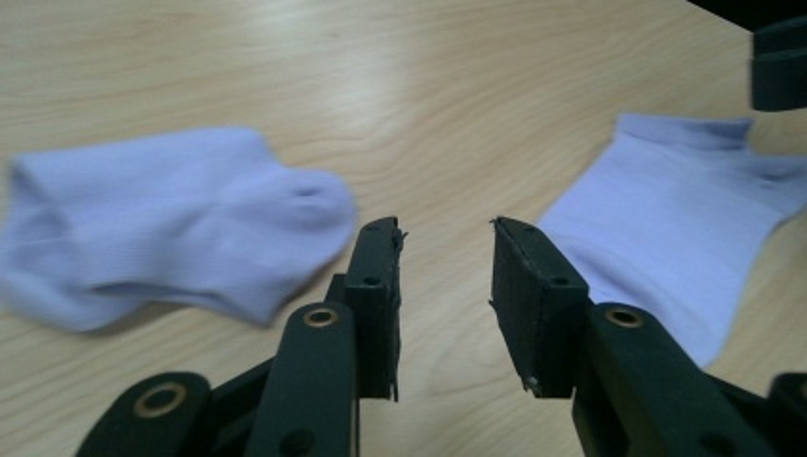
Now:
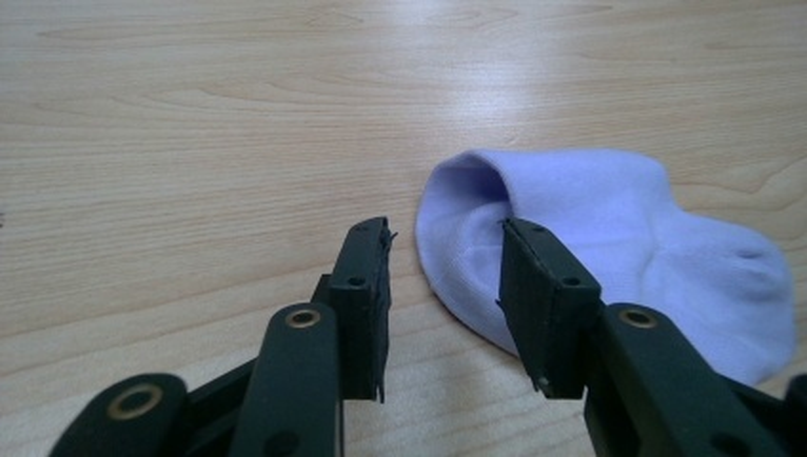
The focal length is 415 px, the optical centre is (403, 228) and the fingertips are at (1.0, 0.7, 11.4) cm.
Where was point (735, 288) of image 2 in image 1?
[292, 223]
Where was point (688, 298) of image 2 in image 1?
[243, 241]
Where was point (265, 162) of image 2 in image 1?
out of view
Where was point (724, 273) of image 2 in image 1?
[283, 212]
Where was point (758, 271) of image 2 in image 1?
[310, 204]
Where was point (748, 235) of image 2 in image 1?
[319, 176]
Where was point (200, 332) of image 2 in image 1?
out of view
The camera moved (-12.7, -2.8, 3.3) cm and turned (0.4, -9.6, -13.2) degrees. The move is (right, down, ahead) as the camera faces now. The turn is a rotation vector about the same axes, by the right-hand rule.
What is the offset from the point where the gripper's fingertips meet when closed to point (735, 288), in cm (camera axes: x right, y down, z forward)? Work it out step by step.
In image 1: (292, 223)
Lens distortion: small
Corrected for the turn = (292, 223) rotated by (-0.4, 9.6, 13.2) degrees = (367, 209)
Parallax in x = 367 - 735 = -368 px
Pixels from centre = 367 - 403 = -36 px
Depth = (focal length * move right - pixels from centre * move ahead) / parallax = (415 * (-12.7) - (-36) * 3.3) / (-368) = (-5270.5 - (-118.8)) / (-368) = -5151.7 / (-368) = 14.0 cm
Right of the camera = (x - centre x) * depth / focal length = (735 - 403) * 14.0 / 415 = 11.2 cm
Down from the camera = (y - centre y) * depth / focal length = (288 - 228) * 14.0 / 415 = 2.0 cm
Offset = (right, down, depth) - fingertips = (11.2, 2.0, 14.0) - (1.0, 0.7, 11.4) = (10.2, 1.3, 2.6) cm
Is that point where the fingertips would close? no
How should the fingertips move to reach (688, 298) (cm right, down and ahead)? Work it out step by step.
In image 1: (243, 241)
Lens distortion: small
Corrected for the turn = (243, 241) rotated by (-0.4, 9.6, 13.2) degrees = (319, 216)
Parallax in x = 319 - 688 = -369 px
Pixels from centre = 319 - 403 = -84 px
Depth = (focal length * move right - pixels from centre * move ahead) / parallax = (415 * (-12.7) - (-84) * 3.3) / (-369) = (-5270.5 - (-277.2)) / (-369) = -4993.3 / (-369) = 13.5 cm
Right of the camera = (x - centre x) * depth / focal length = (688 - 403) * 13.5 / 415 = 9.3 cm
Down from the camera = (y - centre y) * depth / focal length = (298 - 228) * 13.5 / 415 = 2.3 cm
Offset = (right, down, depth) - fingertips = (9.3, 2.3, 13.5) - (1.0, 0.7, 11.4) = (8.3, 1.6, 2.1) cm
Is that point where the fingertips would close? no
